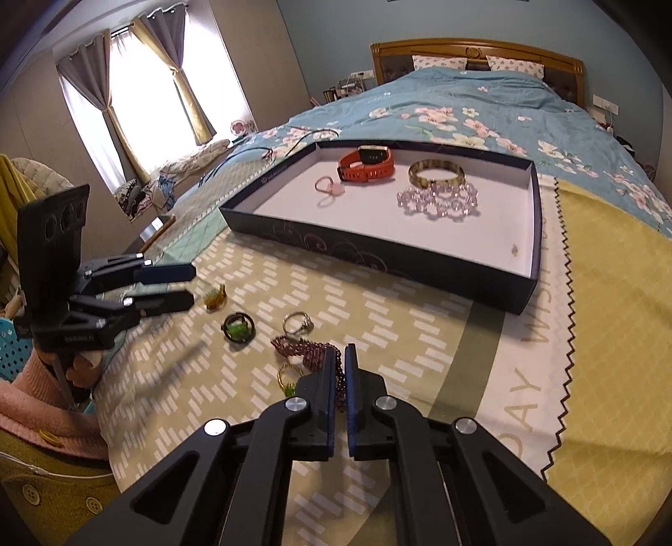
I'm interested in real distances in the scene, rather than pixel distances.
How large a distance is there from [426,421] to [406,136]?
56.7cm

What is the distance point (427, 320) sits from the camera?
147 mm

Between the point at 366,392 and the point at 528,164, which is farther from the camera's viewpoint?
the point at 528,164

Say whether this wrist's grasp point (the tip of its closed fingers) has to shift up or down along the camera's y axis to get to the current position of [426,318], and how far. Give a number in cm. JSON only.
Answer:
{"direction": "up", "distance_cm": 2.0}

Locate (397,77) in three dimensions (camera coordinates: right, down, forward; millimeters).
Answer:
(511, -1824, 1605)

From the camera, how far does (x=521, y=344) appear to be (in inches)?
4.63

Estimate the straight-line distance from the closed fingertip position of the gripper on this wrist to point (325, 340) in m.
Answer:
0.029

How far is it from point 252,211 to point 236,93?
247.2cm

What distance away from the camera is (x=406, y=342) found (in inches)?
5.55

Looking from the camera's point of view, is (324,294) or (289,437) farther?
(324,294)

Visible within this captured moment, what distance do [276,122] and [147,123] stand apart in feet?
4.365

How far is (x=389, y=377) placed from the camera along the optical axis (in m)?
0.130

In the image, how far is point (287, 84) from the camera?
2053 millimetres

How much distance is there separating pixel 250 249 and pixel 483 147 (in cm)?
51.7

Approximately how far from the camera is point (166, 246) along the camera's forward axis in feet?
1.030

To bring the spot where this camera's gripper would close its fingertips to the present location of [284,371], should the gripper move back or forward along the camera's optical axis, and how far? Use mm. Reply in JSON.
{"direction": "forward", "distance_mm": 19}

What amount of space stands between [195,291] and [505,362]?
10.07 inches

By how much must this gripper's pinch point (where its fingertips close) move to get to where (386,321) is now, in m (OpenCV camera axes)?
(0.029, -0.018, 0.025)

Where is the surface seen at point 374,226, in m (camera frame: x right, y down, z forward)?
(0.031, -0.055, 0.216)

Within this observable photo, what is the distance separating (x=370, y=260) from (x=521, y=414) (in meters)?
0.137

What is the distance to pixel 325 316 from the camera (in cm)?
16.8

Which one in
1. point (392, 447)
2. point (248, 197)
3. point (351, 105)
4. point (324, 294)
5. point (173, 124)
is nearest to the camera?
point (392, 447)

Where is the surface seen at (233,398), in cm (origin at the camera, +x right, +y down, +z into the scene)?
(-6.5, 6.7, 14.2)

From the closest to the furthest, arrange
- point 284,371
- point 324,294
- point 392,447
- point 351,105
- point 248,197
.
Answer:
1. point 392,447
2. point 284,371
3. point 324,294
4. point 248,197
5. point 351,105

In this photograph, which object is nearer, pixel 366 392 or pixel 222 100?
pixel 366 392

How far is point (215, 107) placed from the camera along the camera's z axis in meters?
1.839

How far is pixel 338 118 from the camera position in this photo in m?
0.970
